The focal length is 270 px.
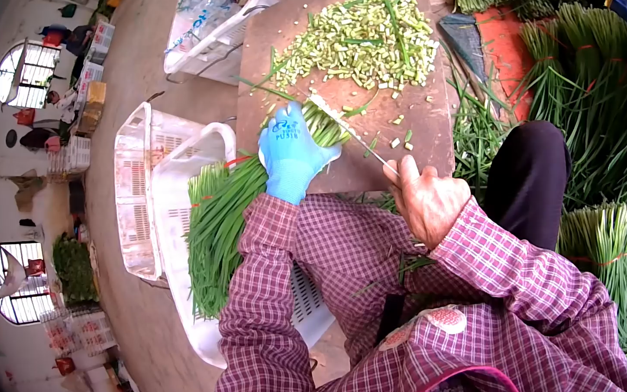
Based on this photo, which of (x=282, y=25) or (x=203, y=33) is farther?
(x=203, y=33)

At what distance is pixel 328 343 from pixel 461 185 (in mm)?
839

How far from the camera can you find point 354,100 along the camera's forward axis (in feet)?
1.29

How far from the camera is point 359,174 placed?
0.40 m

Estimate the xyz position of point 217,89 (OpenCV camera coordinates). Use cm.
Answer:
(-46.1, -48.0, 111.3)

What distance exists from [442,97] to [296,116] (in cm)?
20.5

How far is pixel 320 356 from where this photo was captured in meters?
0.89

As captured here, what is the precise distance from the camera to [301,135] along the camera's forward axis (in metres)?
0.34

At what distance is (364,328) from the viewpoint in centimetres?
43.5

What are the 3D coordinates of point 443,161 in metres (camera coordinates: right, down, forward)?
(0.173, -0.046, 0.324)

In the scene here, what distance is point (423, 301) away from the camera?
412 millimetres

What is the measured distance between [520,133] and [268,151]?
1.188 ft

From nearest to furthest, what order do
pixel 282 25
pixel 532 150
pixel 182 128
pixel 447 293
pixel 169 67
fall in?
pixel 532 150, pixel 447 293, pixel 282 25, pixel 169 67, pixel 182 128

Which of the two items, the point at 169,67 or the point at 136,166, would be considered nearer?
the point at 169,67

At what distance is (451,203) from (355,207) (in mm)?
295

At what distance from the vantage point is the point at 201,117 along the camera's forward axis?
3.968 feet

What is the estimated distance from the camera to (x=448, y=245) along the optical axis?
0.23 m

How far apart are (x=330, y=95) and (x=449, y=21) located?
0.54 meters

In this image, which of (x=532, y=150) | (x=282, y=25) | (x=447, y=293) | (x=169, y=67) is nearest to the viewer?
(x=532, y=150)

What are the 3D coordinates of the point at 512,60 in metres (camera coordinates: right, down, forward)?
(0.559, -0.390, 0.530)

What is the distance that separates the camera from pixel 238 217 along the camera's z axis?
0.42 metres

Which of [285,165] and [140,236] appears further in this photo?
[140,236]

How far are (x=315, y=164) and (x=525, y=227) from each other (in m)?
0.32
